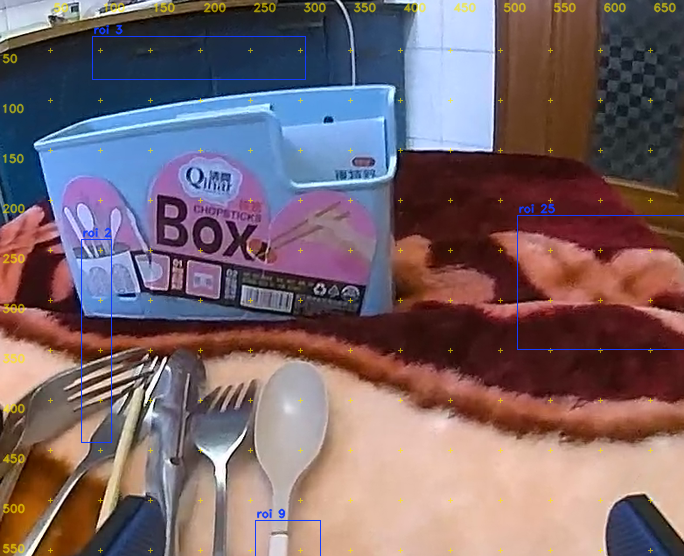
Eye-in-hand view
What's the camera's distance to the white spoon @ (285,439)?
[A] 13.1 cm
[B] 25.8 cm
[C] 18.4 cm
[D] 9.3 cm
C
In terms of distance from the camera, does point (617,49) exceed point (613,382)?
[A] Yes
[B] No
A
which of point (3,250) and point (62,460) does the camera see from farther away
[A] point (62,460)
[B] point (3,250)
B
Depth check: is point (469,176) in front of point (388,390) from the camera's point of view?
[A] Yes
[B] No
B
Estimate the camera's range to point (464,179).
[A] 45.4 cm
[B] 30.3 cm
A
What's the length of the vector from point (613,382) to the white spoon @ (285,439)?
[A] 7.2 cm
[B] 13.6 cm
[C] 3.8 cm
B
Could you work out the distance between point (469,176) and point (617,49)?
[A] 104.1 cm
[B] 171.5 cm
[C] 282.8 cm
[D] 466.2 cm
A
